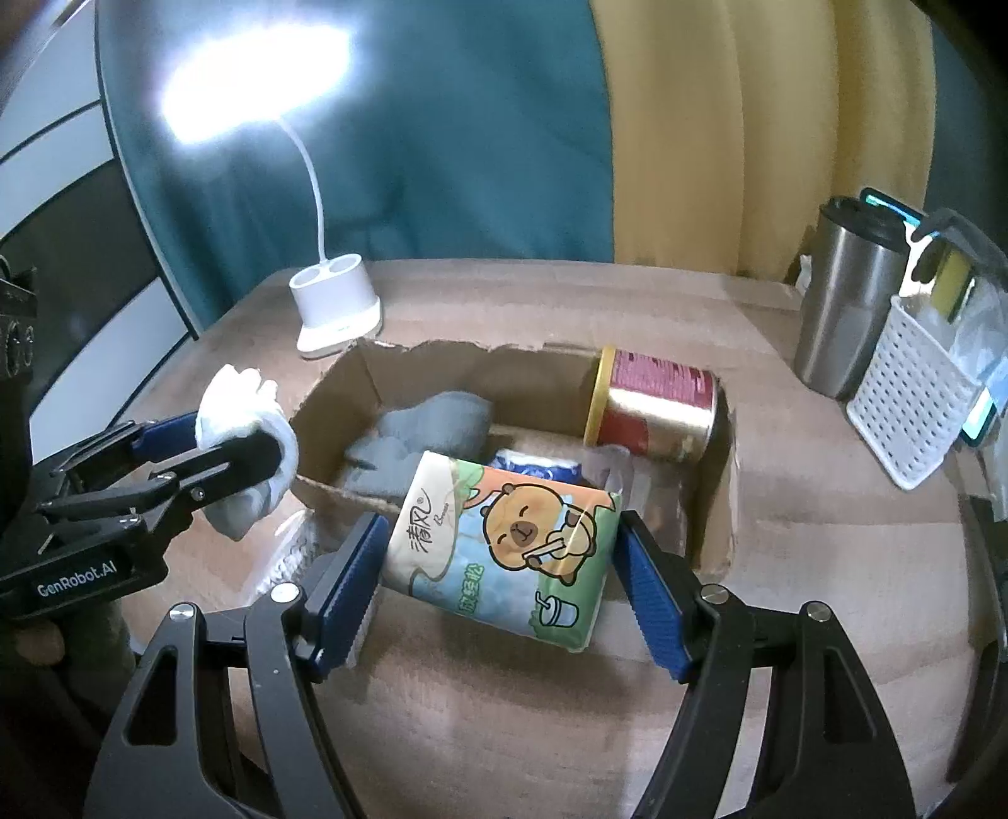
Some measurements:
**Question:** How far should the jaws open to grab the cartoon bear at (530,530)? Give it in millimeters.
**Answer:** 23 mm

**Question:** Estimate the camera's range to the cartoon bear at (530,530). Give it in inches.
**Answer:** 4.0 in

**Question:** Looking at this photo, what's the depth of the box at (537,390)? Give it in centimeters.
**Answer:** 25.2 cm

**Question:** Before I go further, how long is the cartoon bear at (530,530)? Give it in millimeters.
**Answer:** 32 mm

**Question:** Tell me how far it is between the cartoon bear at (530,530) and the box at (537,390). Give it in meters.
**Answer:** 0.158 m

